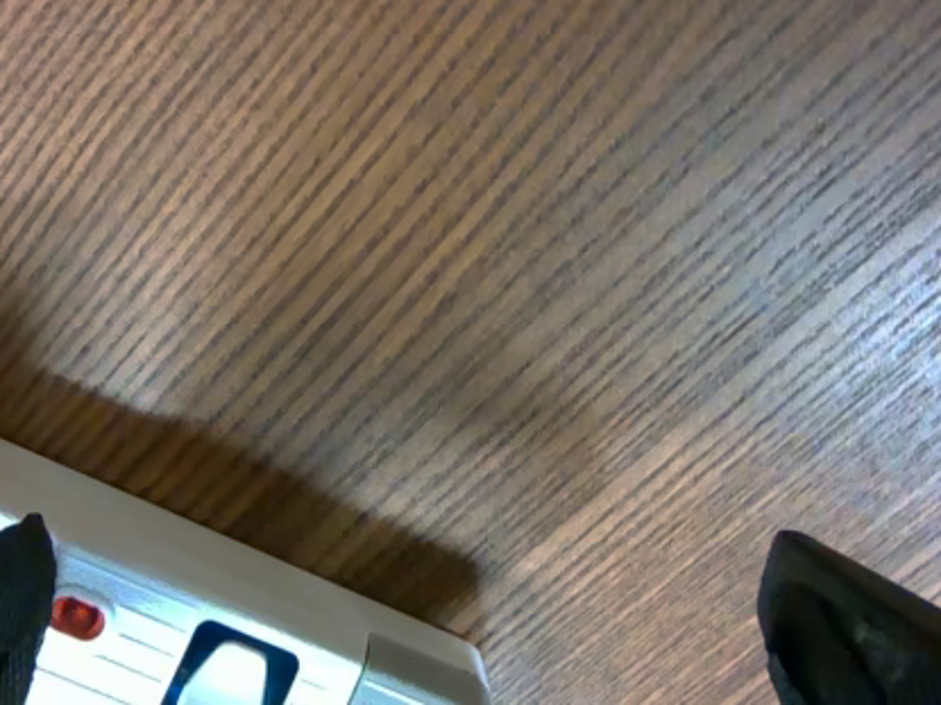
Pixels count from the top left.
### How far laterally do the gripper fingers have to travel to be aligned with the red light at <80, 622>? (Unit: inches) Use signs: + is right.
-1.7

